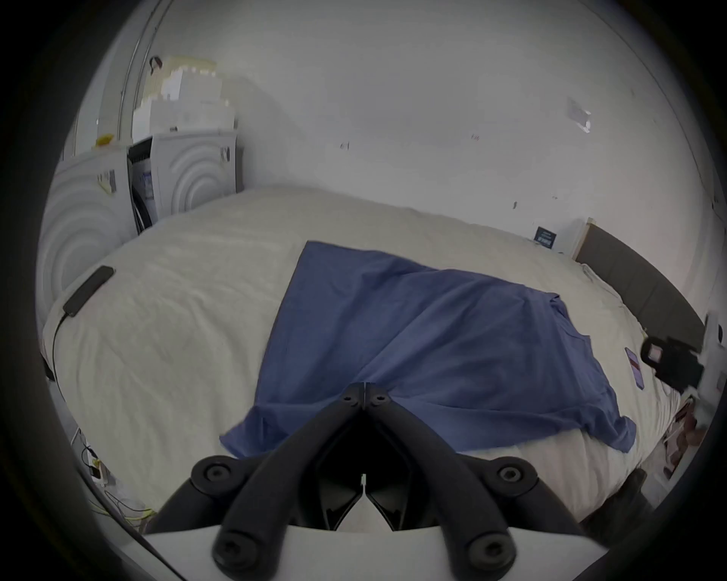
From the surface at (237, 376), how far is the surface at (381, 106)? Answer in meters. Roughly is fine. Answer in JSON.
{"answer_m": 1.19}

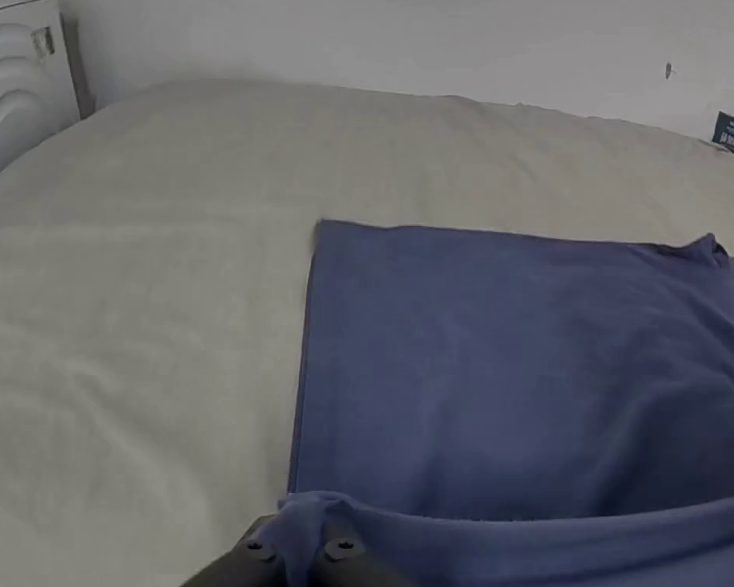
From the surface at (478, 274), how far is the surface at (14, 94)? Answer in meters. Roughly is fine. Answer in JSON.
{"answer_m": 0.99}

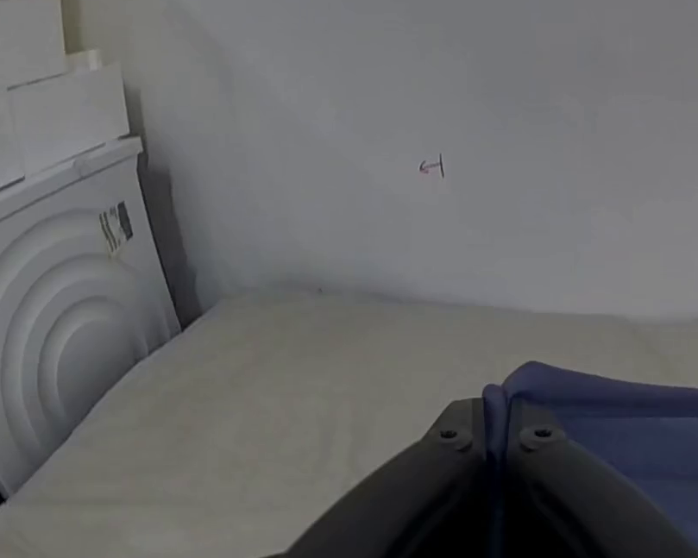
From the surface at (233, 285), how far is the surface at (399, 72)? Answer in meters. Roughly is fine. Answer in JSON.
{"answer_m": 0.63}

